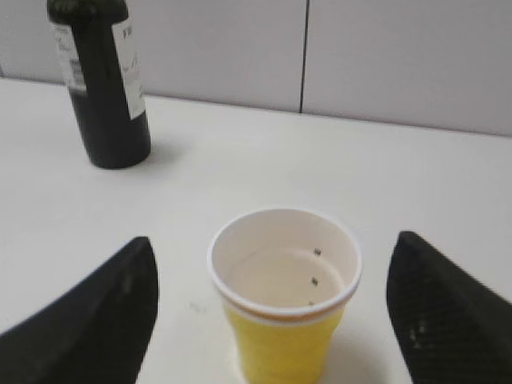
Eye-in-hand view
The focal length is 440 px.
Operator: if the hand moves 200 mm straight ahead, does it still fall short of the paper cup located at (285, 296)
(yes/no)
Robot: No
Operator: Which way and how far, horizontally and vertically, to line the fingers up with the paper cup located at (285, 296) (millimetres)? No need to be exact.
Robot: 6 right, then 79 down
